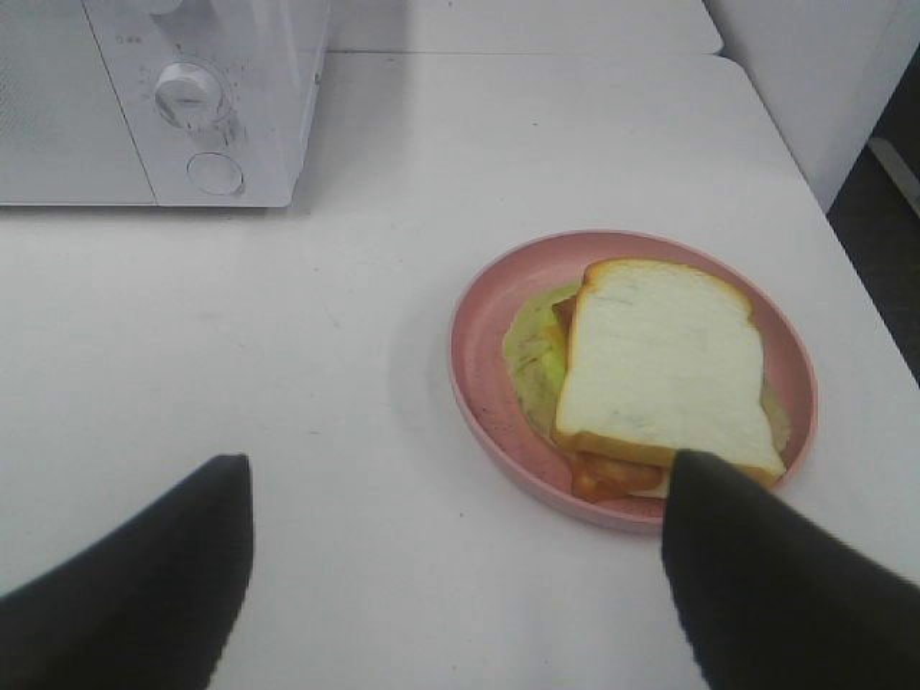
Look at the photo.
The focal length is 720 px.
**Horizontal alignment with the plate at (482,367) requires moving which way, left or right?**
Right

**How far is the plate at (482,367) from me, looking through this camera? Give it in centimeters. Roughly is fine. Write numbers in words.**
Forty-three centimetres

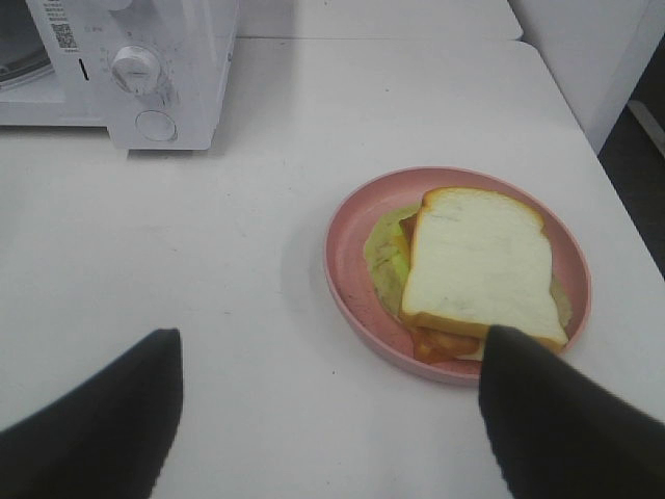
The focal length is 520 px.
**Horizontal alignment with the pink plate at (348,260) requires moving which way, left or right?**
Right

**How far is the pink plate at (348,260) from me, looking through this camera? Give it in centimeters. Roughly is fine. Write numbers in words.**
Forty-three centimetres

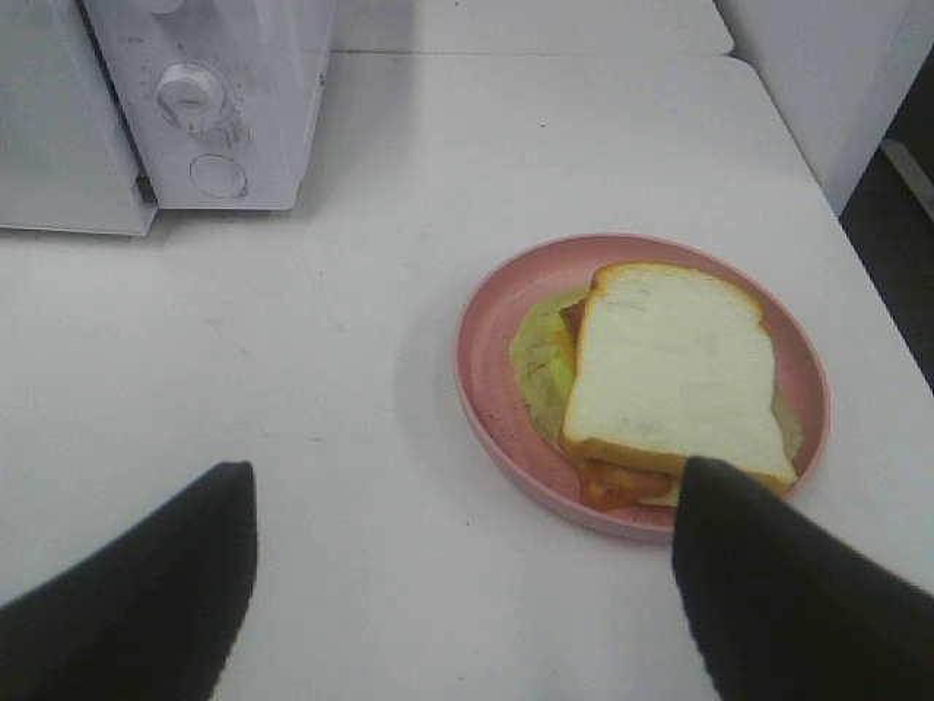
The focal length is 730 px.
**Horizontal alignment with the sandwich at (667,377) requires moving which way, left or right?**
Right

**How far is the sandwich at (667,377) from me, looking through this camera? Give it in centimeters. Roughly is fine. Write numbers in words.**
Thirty-eight centimetres

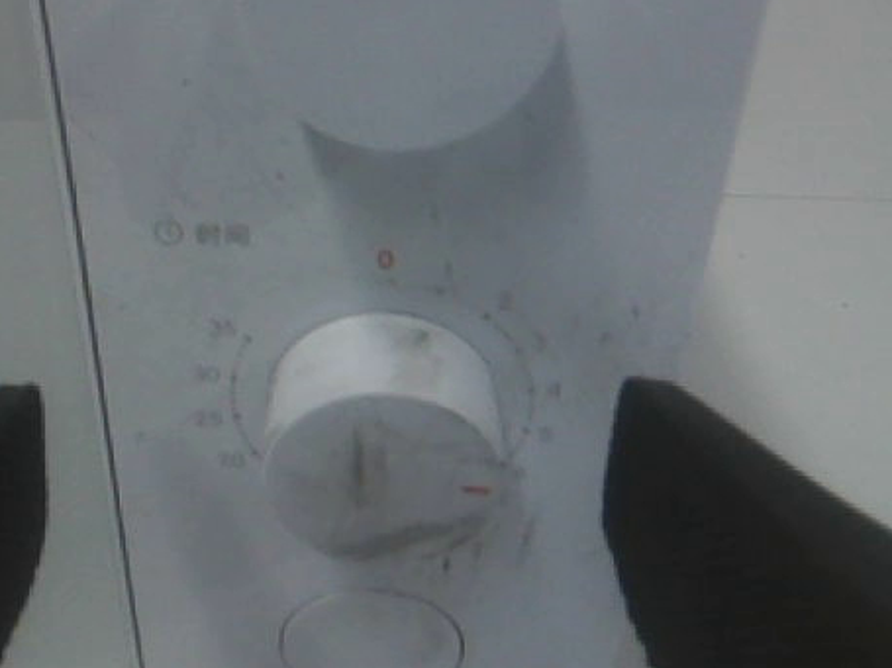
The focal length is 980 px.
**How far is the power knob from me, looking through this camera? Give it in centimeters. Roughly is fine. Write numbers in words.**
Eleven centimetres

